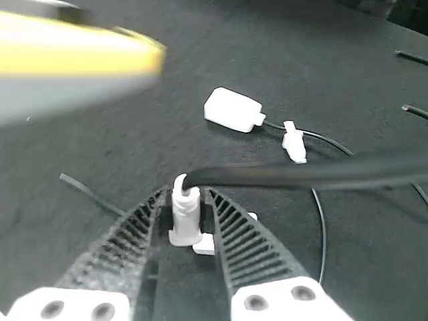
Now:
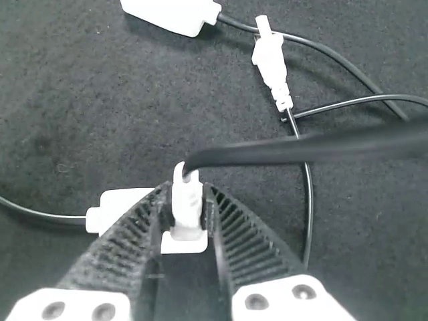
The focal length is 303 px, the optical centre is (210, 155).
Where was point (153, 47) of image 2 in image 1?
[223, 138]
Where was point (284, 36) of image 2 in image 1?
[303, 132]
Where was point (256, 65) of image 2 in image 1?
[285, 149]
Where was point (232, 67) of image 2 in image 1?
[270, 149]
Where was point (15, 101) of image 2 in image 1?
[142, 165]
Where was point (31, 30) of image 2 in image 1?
[153, 128]
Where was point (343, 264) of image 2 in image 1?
[351, 275]
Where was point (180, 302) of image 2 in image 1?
hidden
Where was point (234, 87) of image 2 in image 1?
[272, 161]
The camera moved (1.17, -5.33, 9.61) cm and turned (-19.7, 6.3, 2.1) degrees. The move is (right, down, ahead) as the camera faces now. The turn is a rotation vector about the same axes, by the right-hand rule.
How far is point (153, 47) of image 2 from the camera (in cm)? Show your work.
In image 1: (223, 138)
Lens distortion: small
With the camera's turn undone = (223, 138) rotated by (19.7, -6.3, -2.1) degrees = (186, 27)
Disparity in x = 186 − 153 = 33 px
Pixels from centre = 186 − 210 = -24 px
Depth = (focal length × move right − pixels from centre × move ahead) ÷ disparity = (303 × 1.17 − (-24) × 9.61) ÷ 33 = (354.51 − (-230.64)) ÷ 33 = 585.15 ÷ 33 = 17.7 cm
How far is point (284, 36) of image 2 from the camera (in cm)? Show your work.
In image 1: (303, 132)
Lens distortion: small
With the camera's turn undone = (303, 132) rotated by (19.7, -6.3, -2.1) degrees = (271, 19)
Disparity in y = 19 − 36 = -17 px
Pixels from centre = 19 − 155 = -136 px
Depth = (focal length × move down − pixels from centre × move ahead) ÷ disparity = (303 × (-5.33) − (-136) × 9.61) ÷ (-17) = (-1614.99 − (-1306.96)) ÷ (-17) = -308.03 ÷ (-17) = 18.1 cm
